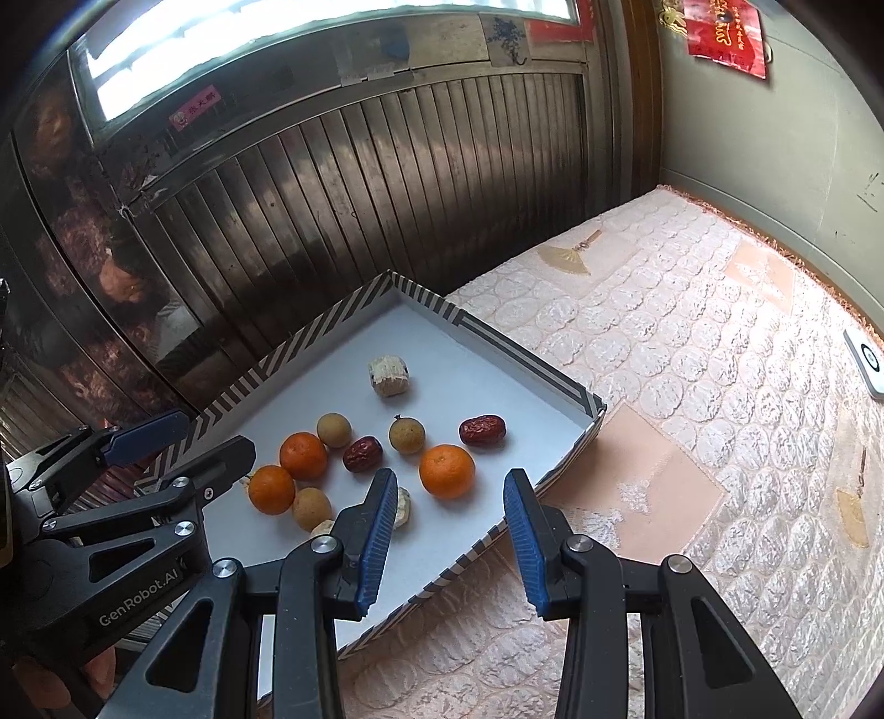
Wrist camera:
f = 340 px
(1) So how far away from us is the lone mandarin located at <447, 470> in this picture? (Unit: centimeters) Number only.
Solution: 18.4
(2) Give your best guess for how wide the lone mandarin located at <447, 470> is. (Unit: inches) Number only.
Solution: 1.3
